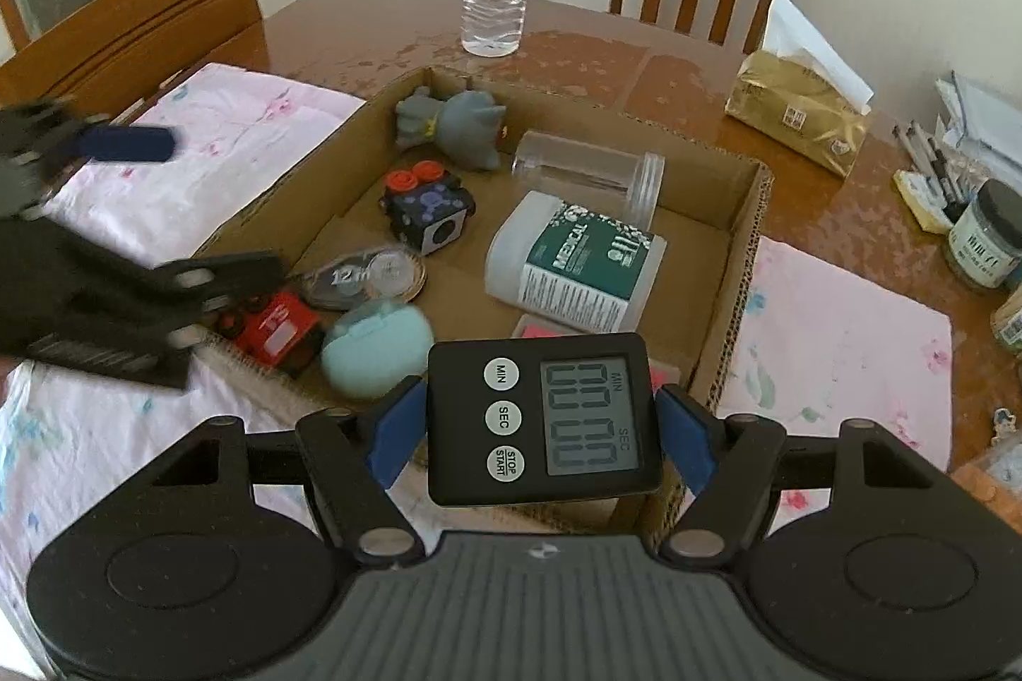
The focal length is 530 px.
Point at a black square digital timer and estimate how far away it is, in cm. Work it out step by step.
Position in the image: (527, 419)
Edges: (428, 425), (655, 414)
Size in the image = sqrt((655 - 428)**2 + (425 - 414)**2) = 227 px
True size ~ 5.9 cm
Depth = focal length * true size / size in the image = 530 * 5.9 / 227 = 13.8 cm
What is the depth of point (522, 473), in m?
0.123
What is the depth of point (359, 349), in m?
0.244
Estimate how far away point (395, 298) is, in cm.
27.2
